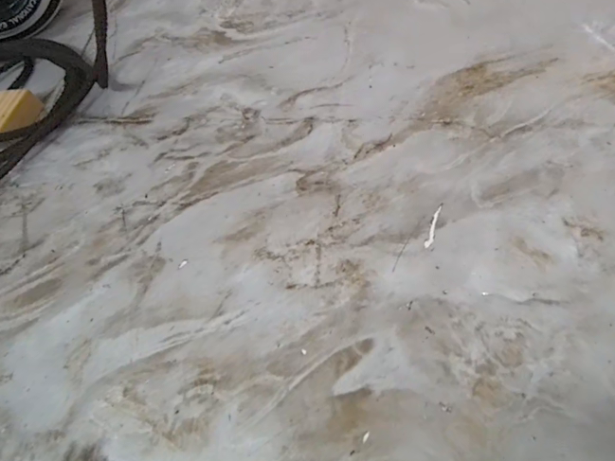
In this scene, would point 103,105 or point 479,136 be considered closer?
point 479,136

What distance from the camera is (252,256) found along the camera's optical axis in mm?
277

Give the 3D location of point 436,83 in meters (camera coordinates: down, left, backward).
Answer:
(-0.064, -0.061, -0.287)

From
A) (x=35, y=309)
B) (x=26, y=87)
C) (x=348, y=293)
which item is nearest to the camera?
(x=348, y=293)

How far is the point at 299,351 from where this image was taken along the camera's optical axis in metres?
0.242

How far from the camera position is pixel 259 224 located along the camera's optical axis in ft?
0.935

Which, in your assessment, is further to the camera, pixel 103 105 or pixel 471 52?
pixel 103 105

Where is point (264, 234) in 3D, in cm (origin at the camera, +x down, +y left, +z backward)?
(0.1, 1.6, -28.1)

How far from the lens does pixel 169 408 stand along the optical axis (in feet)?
0.834

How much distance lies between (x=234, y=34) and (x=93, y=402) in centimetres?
20.0

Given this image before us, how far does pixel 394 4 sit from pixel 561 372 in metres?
0.210

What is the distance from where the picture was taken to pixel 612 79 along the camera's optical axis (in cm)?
24.6

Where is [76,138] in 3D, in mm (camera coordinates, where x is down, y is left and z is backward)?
(-49, 121, -376)

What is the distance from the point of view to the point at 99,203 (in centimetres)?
33.6

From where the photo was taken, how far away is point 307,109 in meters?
0.314

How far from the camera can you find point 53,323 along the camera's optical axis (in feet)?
0.997

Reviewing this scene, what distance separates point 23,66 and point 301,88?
210mm

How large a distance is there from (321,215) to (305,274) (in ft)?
0.086

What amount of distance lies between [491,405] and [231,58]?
0.237 meters

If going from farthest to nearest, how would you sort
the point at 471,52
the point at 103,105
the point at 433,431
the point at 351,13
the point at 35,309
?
1. the point at 103,105
2. the point at 351,13
3. the point at 35,309
4. the point at 471,52
5. the point at 433,431

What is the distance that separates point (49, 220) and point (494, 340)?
232 millimetres

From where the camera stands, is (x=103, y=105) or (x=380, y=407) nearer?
(x=380, y=407)

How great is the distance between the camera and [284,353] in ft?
0.805
